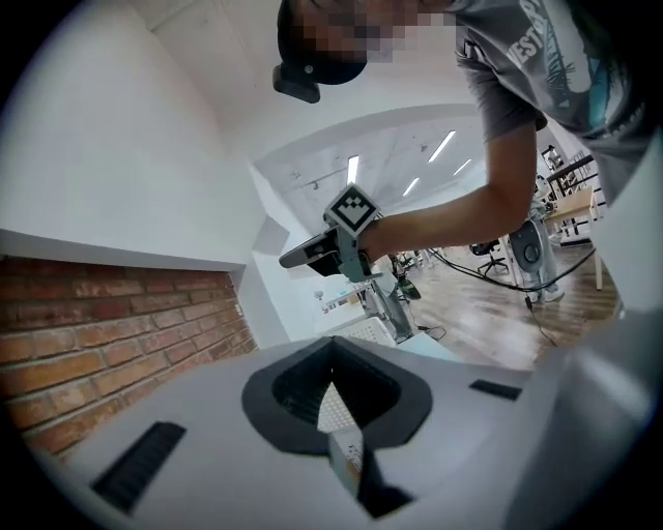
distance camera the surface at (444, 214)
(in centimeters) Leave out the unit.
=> 20.3
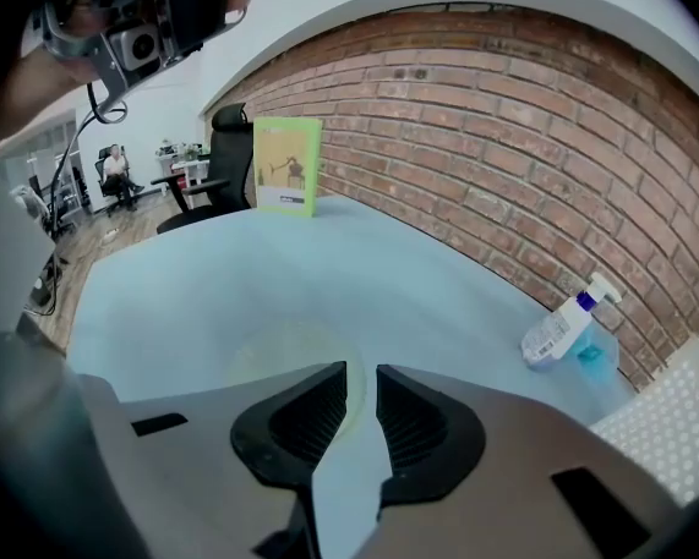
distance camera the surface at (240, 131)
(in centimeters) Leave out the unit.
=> 85.2
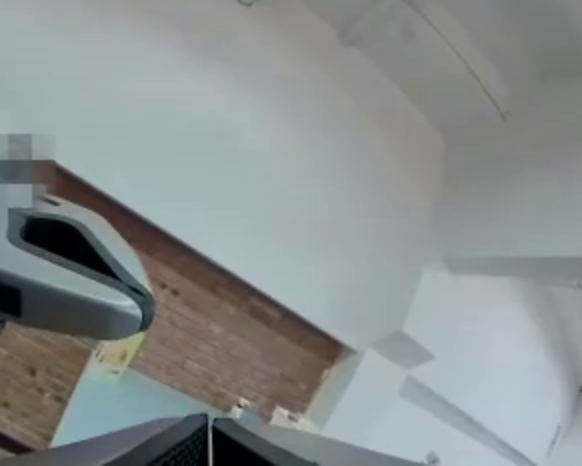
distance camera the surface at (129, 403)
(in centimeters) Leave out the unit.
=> 89.0
